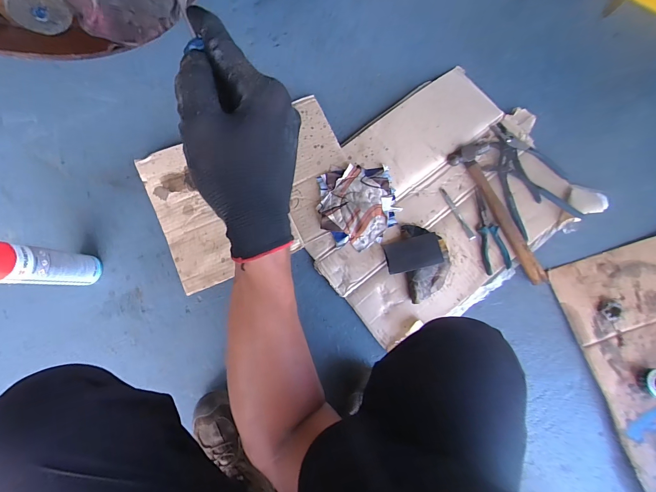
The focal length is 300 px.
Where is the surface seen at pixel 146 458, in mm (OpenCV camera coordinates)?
(-176, 205, 293)

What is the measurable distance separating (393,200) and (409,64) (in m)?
0.37

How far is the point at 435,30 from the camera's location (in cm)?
78.2

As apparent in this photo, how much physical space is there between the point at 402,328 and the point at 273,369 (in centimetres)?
43.0

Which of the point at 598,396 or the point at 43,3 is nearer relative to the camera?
the point at 43,3

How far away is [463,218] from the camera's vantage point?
2.261 feet

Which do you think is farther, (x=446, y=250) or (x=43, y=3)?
(x=446, y=250)

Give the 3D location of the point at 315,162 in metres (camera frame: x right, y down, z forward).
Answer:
(-0.027, -0.188, 0.685)

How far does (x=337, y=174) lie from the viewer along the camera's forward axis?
67.7cm

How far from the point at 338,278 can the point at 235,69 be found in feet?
1.65

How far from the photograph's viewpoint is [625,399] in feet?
2.27

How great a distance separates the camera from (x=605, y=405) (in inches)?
28.54

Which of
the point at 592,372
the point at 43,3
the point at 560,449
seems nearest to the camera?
the point at 43,3

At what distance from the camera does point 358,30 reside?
78.4 cm

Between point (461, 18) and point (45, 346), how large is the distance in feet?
4.13

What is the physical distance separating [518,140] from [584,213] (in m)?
0.25

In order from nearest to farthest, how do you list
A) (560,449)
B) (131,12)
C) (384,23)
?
(131,12) → (560,449) → (384,23)

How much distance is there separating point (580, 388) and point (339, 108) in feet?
2.79

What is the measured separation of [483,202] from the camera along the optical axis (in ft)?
2.27

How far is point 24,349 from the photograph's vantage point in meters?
0.63

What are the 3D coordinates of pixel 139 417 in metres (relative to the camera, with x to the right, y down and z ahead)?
(-0.188, 0.171, 0.301)

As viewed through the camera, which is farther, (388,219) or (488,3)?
(488,3)

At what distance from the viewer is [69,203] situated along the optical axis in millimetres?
702
